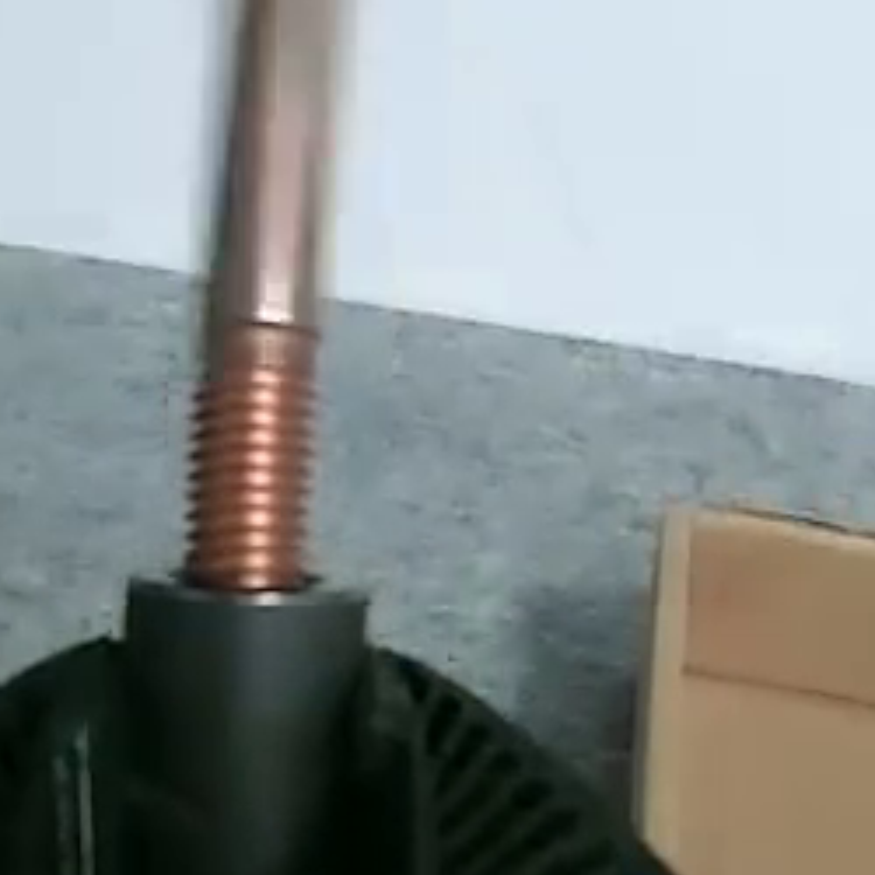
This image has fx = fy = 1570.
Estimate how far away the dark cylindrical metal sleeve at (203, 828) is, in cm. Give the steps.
Physical size ≈ 1.6 cm
Endpoints: (107, 822), (338, 838)
Size in the image = √((338 - 107)² + (838 - 822)²) = 232 px
Distance from the camera = focal length × physical size / size in the image = 1570 × 1.6 / 232 = 10.8 cm
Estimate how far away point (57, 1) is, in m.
0.444
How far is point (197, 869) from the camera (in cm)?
10.6
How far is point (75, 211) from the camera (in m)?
0.476
